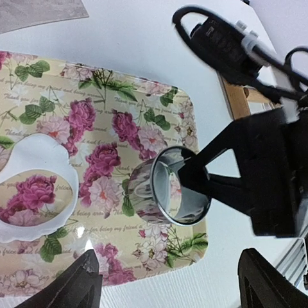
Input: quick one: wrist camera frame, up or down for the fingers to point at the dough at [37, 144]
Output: up
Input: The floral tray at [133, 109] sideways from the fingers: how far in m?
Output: left 0.045 m
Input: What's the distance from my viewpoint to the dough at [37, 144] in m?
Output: 0.162 m
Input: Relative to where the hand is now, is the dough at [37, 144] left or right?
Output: left
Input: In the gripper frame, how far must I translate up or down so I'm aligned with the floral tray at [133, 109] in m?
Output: up 0.026 m
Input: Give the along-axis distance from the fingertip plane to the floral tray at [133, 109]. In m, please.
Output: 0.173 m
